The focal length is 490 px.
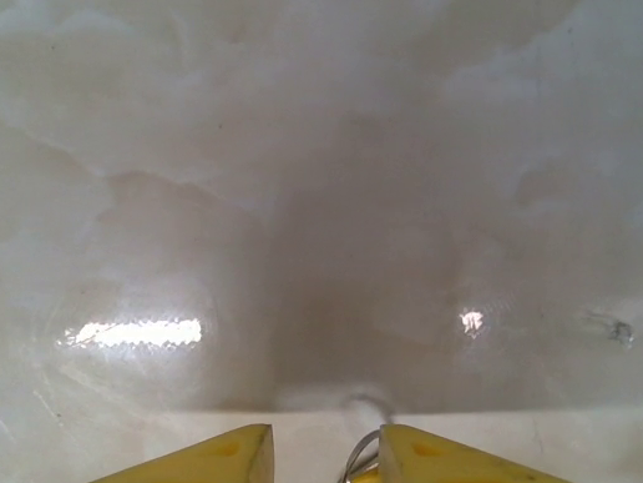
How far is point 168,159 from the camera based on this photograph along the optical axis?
3.38 inches

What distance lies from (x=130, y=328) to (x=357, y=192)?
5.2cm

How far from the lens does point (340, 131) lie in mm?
84

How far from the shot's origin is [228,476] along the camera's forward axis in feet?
0.227

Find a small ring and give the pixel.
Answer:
(361, 463)

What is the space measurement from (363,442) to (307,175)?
0.193 ft

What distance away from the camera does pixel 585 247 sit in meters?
0.089

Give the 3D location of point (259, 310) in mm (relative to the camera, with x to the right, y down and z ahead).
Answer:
(-12, 13, 95)

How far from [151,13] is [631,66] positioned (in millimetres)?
77

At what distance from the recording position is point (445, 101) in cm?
8.2

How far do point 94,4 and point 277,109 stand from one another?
3.3cm

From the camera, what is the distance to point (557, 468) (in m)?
0.106

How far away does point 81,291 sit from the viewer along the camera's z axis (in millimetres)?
94

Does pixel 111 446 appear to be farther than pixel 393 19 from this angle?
Yes

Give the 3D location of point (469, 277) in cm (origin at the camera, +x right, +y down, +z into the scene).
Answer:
(2.8, 0.7, 9.2)

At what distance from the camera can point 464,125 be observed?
0.083 metres

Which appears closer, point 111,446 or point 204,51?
point 204,51
